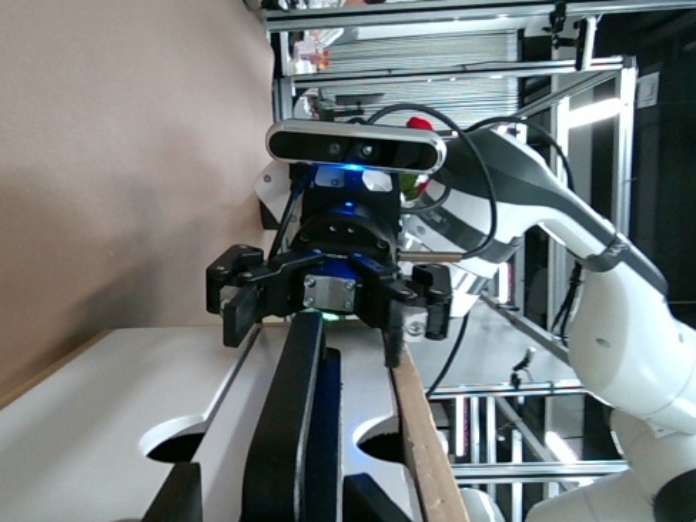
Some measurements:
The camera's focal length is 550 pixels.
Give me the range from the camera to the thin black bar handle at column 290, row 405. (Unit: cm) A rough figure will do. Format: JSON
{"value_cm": 16}
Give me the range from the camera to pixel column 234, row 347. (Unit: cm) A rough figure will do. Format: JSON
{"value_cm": 29}
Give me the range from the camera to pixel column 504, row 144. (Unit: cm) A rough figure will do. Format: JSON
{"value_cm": 52}
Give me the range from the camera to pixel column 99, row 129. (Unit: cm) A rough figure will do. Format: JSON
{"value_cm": 39}
